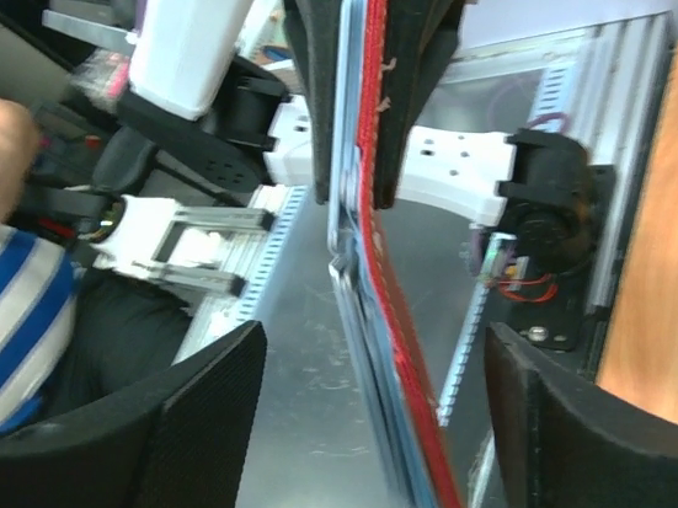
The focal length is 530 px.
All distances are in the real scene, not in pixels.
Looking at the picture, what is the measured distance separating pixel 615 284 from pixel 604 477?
0.458 metres

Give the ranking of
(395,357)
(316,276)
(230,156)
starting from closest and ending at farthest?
(395,357)
(230,156)
(316,276)

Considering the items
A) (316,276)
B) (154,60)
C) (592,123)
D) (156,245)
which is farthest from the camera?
(156,245)

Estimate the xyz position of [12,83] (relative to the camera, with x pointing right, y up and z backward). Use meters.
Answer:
(-2.132, 1.127, -3.742)

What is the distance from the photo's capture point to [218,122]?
1.400ft

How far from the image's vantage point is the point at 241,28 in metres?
0.332

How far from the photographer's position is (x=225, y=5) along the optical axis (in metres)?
0.310

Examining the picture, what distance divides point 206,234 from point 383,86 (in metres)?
0.839

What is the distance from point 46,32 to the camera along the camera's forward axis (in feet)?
11.853

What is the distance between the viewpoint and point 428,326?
56.3cm

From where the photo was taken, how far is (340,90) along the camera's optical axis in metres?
0.119

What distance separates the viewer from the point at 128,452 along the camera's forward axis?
76 mm

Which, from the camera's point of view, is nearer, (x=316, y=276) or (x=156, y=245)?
(x=316, y=276)

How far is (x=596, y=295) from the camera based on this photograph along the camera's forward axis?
461 mm

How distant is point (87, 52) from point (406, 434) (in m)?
4.293

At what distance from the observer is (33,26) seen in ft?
11.635

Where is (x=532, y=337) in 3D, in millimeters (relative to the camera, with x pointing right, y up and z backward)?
(181, -78, -477)

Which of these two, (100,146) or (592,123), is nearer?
(592,123)

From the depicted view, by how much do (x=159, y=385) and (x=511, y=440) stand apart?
73 mm

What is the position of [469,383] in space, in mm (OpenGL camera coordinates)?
(127, -126, -501)

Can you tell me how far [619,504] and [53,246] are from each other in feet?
3.717

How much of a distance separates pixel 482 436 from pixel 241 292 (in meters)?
0.436

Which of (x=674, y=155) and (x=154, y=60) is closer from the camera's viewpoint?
(x=154, y=60)
